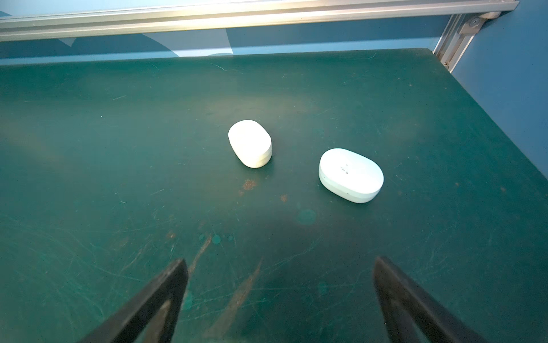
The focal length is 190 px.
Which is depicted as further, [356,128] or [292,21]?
[292,21]

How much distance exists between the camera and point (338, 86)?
309 mm

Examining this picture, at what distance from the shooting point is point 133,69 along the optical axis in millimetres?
393

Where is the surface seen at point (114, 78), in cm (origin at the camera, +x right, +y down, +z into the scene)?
(-31.7, -14.2, 37.7)

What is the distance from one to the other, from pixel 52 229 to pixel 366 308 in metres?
0.30

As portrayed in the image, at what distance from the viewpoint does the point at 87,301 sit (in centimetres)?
15.5

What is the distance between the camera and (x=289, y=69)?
35.1 centimetres

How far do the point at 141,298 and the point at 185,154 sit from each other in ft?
0.64

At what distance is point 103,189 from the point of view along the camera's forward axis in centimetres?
22.0

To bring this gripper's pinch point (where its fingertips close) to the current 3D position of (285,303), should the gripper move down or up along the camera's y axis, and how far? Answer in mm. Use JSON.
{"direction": "down", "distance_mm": 54}

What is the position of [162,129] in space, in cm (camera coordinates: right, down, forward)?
(-16.4, -3.7, 27.7)

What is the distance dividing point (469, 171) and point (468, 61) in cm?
24.8

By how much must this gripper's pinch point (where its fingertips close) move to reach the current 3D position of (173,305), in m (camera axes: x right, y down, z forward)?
(-0.044, 0.011, -0.010)

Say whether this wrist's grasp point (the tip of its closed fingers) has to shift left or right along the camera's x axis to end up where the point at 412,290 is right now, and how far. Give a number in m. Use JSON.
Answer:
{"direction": "right", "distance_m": 0.051}

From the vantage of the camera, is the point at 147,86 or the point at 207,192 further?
the point at 147,86

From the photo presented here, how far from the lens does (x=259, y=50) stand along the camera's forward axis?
16.21 inches

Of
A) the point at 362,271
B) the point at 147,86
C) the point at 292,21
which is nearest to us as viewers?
the point at 362,271

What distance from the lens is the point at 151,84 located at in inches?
13.95

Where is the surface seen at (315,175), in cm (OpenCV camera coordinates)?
(4.4, 1.9, 21.3)

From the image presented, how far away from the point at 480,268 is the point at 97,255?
1.067 ft

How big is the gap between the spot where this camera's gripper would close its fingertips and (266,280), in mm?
75

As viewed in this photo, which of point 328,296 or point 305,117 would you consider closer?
point 328,296

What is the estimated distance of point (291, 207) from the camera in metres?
0.19

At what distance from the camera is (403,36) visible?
1.190ft

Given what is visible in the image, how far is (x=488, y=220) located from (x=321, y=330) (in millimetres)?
172

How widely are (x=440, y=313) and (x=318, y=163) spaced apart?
6.54 inches

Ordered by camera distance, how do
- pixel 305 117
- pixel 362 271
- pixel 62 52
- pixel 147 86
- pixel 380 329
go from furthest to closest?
pixel 62 52 → pixel 147 86 → pixel 305 117 → pixel 362 271 → pixel 380 329
